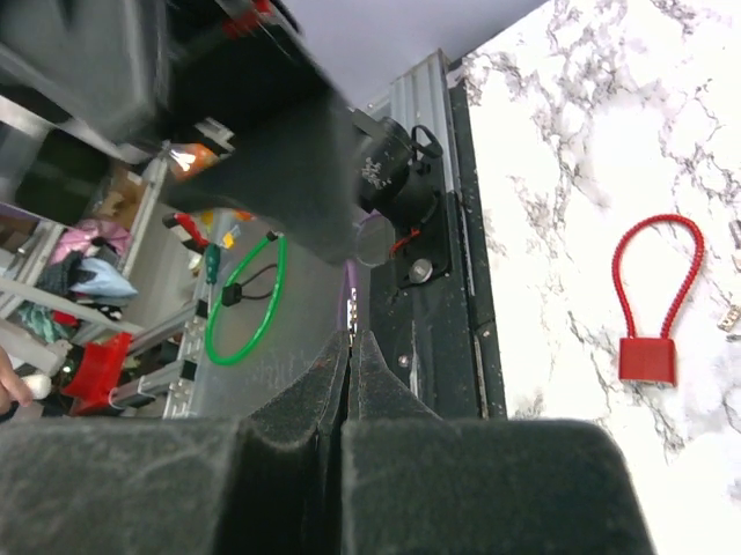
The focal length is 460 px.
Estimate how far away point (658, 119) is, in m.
0.398
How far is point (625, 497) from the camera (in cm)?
3.1
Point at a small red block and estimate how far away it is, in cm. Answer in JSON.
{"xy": [646, 357], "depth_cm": 30.8}
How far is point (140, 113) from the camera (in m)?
0.086
